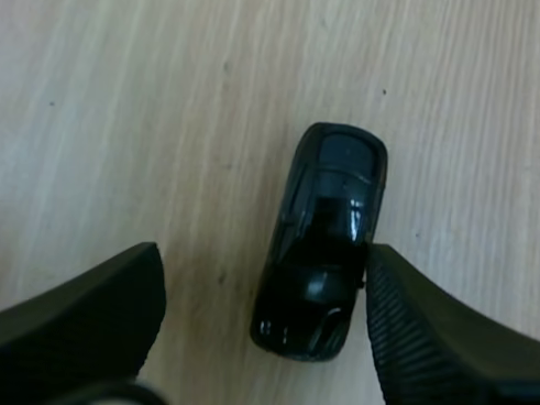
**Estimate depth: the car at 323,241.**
11.4cm.

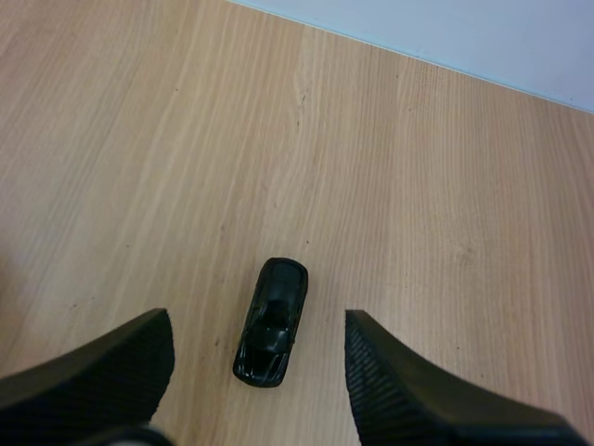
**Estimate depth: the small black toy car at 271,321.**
18.4cm.

